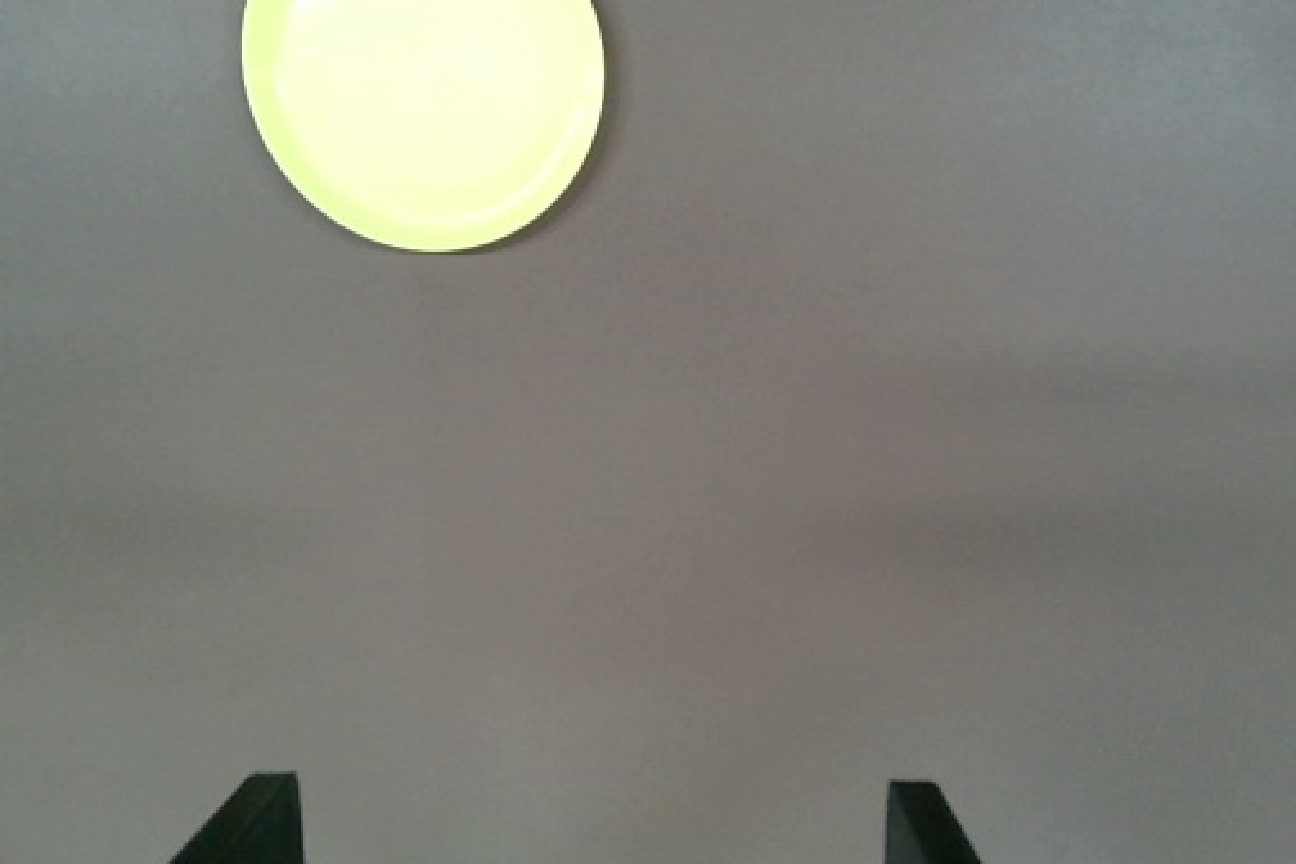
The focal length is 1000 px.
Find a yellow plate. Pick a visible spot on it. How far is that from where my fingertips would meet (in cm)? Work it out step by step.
Where the fingertips would meet: at (604, 806), depth ≈ 16.4 cm
Yellow plate: at (420, 29), depth ≈ 51.4 cm
Forward = object depth - fingertip depth = 51.4 - 16.4 = 35.0 cm
Right of the fingertips ≈ -11.9 cm
Down from the fingertips ≈ -27.5 cm
Straight-line distance = √(forward² + right² + down²) = √(35.0² + (-11.9)² + (-27.5)²) = 46.1 cm
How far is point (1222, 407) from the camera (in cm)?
59.5
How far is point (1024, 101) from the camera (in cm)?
53.9
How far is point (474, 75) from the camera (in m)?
0.52
